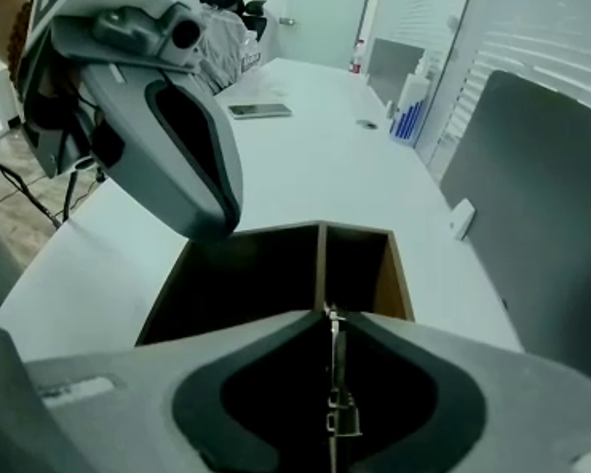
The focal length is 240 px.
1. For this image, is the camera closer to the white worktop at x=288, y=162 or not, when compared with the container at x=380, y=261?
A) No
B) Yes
A
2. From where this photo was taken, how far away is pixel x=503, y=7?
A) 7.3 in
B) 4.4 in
A
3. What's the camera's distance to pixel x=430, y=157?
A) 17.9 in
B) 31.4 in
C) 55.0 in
A
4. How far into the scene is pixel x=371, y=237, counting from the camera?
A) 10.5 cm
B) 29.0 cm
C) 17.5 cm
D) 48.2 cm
C
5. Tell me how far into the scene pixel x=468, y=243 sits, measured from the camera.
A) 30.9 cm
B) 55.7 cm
A
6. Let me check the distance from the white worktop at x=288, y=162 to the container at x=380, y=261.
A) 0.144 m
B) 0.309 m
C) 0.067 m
B
